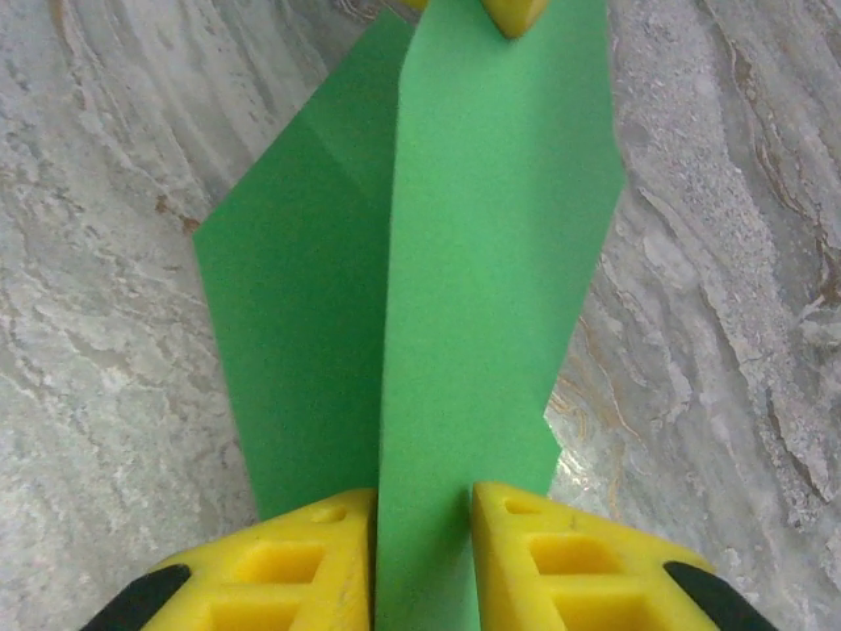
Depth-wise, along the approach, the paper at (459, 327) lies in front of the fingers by 1.8 cm.
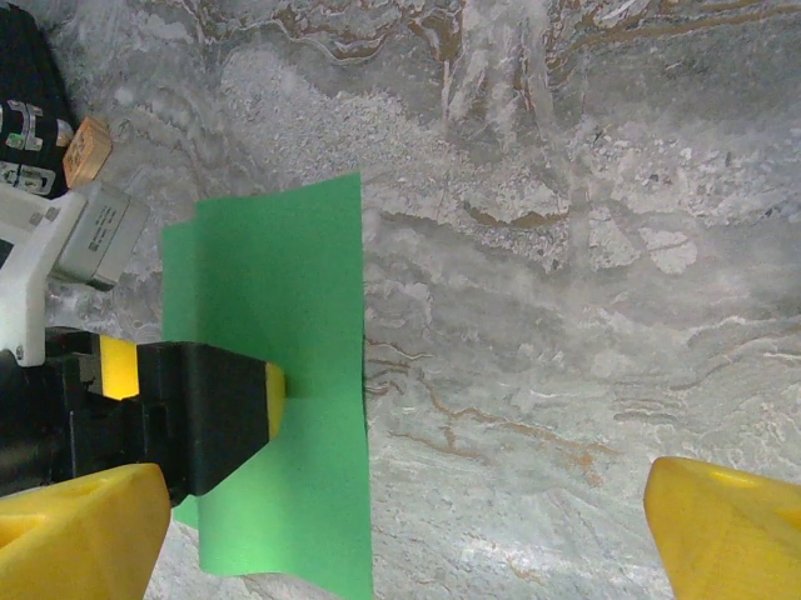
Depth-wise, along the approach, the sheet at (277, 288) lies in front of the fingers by 16.4 cm.
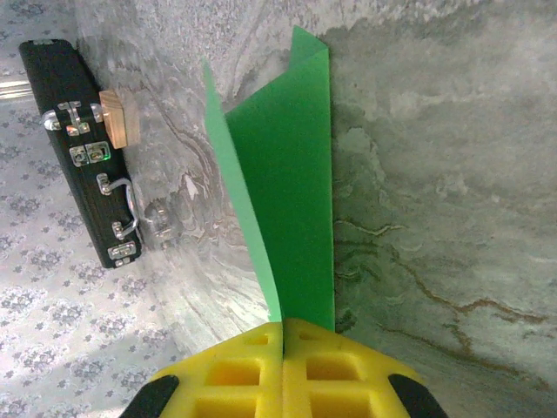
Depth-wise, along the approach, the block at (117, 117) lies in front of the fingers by 29.2 cm.
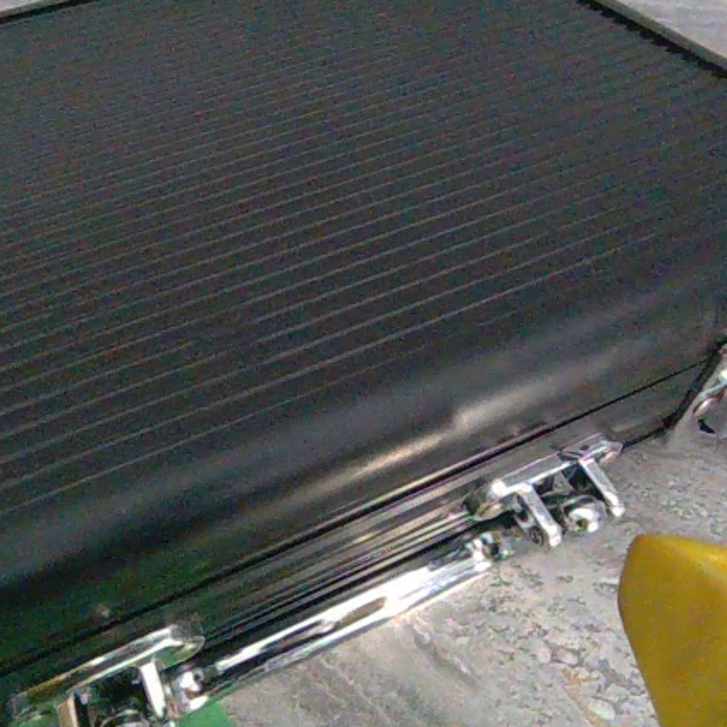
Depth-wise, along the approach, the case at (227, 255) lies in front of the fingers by 5.9 cm.
